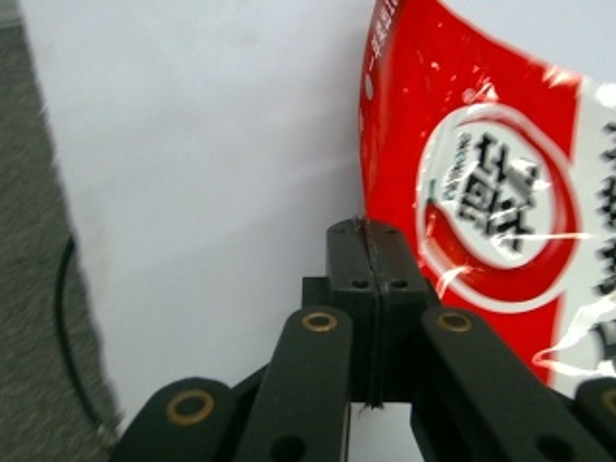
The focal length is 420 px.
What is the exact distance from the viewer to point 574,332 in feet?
0.434

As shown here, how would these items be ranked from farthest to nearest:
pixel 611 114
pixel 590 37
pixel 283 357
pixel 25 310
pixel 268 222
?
pixel 25 310 > pixel 590 37 > pixel 611 114 > pixel 268 222 > pixel 283 357

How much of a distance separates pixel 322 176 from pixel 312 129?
20 mm

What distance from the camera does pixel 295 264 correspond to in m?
0.132

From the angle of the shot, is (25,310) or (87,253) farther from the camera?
(25,310)

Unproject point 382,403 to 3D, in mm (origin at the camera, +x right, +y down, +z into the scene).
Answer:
(15, 34, 82)

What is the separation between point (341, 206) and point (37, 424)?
79.4 centimetres

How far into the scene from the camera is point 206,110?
154 millimetres

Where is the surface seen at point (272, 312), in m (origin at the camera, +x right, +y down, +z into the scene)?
(-0.010, 0.024, 0.125)

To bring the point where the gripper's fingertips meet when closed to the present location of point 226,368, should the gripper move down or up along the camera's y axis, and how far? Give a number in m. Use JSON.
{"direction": "down", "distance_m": 0.031}

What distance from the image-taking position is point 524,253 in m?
0.139

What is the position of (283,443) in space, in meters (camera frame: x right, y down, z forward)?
(-0.003, 0.025, 0.049)

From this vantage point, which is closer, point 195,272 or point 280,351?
point 280,351

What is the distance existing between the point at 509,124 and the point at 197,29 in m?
0.128

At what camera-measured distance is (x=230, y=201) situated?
0.139 m

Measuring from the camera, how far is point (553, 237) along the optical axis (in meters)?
0.141

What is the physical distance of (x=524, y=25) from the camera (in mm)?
196

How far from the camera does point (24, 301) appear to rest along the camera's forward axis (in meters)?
0.770

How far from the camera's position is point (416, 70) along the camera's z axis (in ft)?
0.515

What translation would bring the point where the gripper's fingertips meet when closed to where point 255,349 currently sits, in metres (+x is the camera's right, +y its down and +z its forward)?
(-0.027, 0.026, 0.006)

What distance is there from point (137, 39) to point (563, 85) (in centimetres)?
16.9

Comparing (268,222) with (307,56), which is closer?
(268,222)

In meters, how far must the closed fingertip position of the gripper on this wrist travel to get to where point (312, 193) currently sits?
0.038

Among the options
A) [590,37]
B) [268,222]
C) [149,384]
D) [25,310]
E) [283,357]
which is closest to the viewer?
[283,357]

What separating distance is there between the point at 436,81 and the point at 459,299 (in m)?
0.084

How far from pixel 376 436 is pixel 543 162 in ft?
0.373

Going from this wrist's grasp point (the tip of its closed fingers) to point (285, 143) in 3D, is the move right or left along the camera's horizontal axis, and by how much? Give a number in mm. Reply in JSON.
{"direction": "left", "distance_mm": 20}
